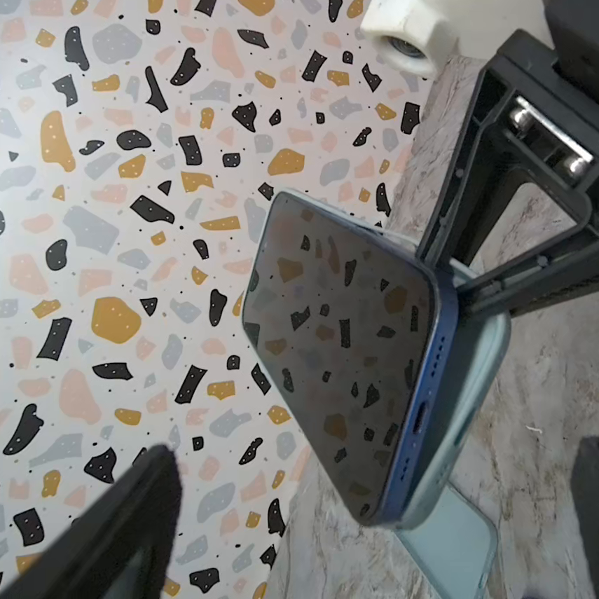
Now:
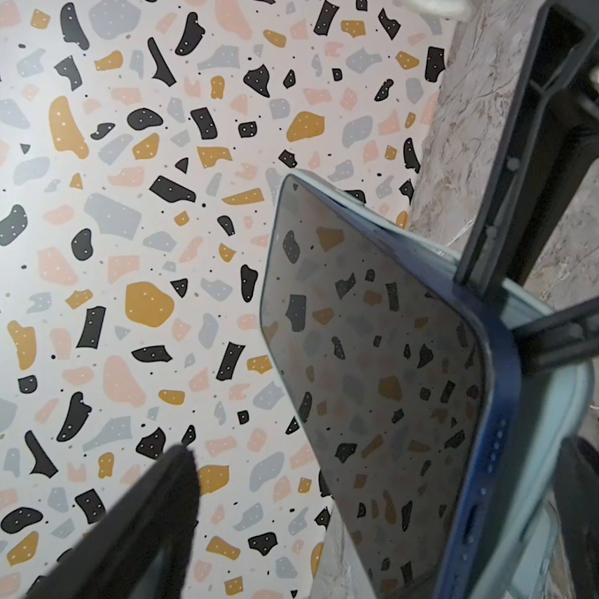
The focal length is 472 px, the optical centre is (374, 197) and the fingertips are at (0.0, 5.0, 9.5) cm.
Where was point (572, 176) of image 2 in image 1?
[503, 191]
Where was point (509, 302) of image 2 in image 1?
[454, 274]
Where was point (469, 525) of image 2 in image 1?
[418, 420]
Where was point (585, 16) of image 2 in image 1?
[507, 77]
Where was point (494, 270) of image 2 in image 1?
[443, 249]
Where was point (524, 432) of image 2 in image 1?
[462, 367]
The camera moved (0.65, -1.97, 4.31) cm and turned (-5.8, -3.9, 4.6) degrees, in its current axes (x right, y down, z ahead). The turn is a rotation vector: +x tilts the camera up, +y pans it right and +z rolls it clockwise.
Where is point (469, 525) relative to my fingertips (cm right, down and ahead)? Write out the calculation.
In image 1: (418, 420)
Lens distortion: small
Corrected for the turn = (418, 420) rotated by (5.8, 3.9, -4.6) degrees = (464, 361)
Shift in y = 361 - 525 = -164 px
Pixels from centre = 361 - 197 = 164 px
Depth = (focal length * move down - pixels from centre * move ahead) / shift = (472 * (-1.97) - 164 * 4.31) / (-164) = (-929.84 - 706.84) / (-164) = -1636.68 / (-164) = 10.0 cm
Right of the camera: about 2.0 cm
Down from the camera: about 6.5 cm
Offset = (right, down, depth) - fingertips = (2.0, 6.5, 10.0) - (0.0, 5.0, 9.5) = (2.0, 1.5, 0.5) cm
Between the fingers? maybe
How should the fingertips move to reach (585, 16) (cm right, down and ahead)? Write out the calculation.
In image 1: (507, 77)
Lens distortion: small
Corrected for the turn = (507, 77) rotated by (5.8, 3.9, -4.6) degrees = (535, 9)
Shift in x = 535 - 585 = -50 px
Pixels from centre = 535 - 374 = 161 px
Depth = (focal length * move right - pixels from centre * move ahead) / shift = (472 * 0.65 - 161 * 4.31) / (-50) = (306.8 - 693.91) / (-50) = -387.11 / (-50) = 7.7 cm
Right of the camera: about 3.5 cm
Down from the camera: about -2.8 cm
Offset = (right, down, depth) - fingertips = (3.5, -2.8, 7.7) - (0.0, 5.0, 9.5) = (3.5, -7.8, -1.8) cm
Between the fingers? no
